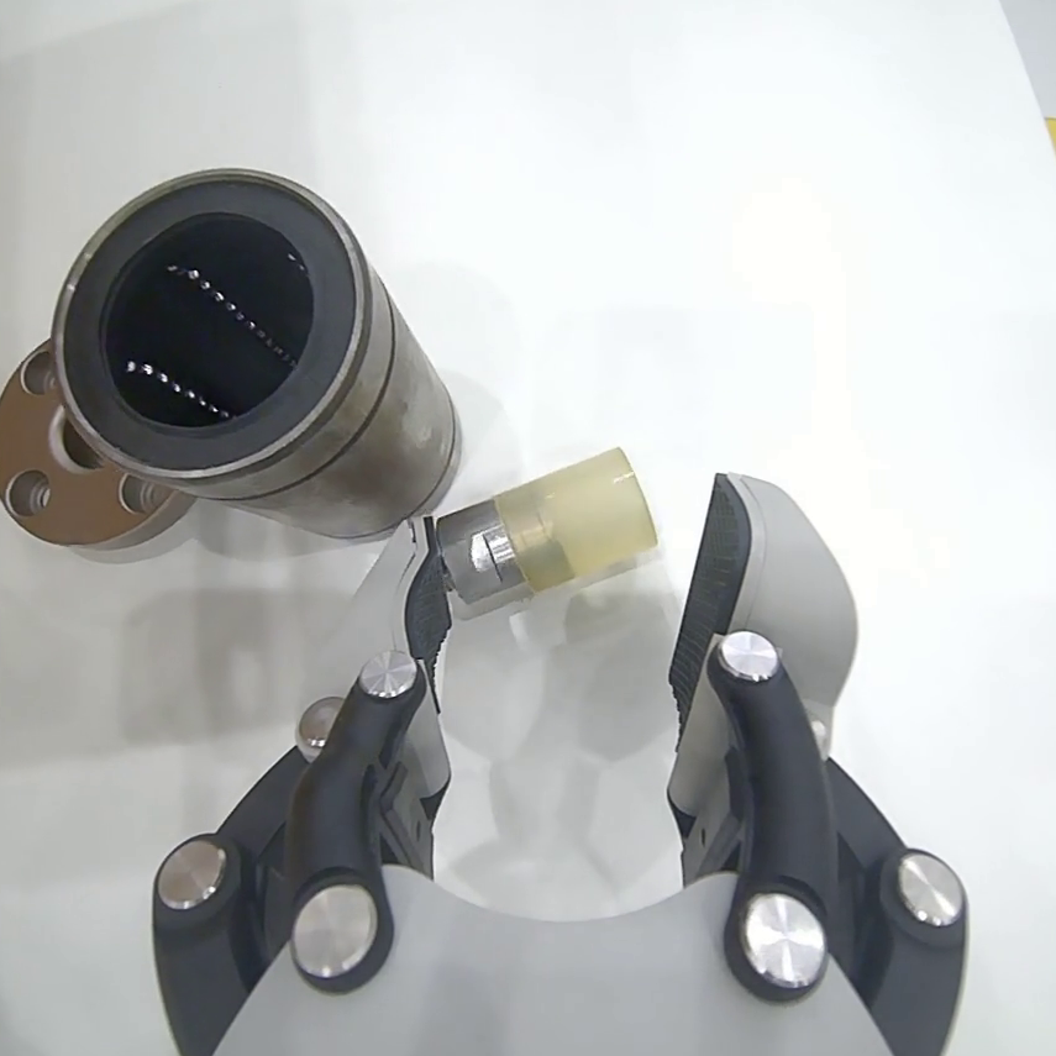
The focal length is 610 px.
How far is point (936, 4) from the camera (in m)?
0.179
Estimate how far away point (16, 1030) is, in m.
0.146
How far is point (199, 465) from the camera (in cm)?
9.0
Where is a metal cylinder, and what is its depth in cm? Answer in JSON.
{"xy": [231, 346], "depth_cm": 12.3}
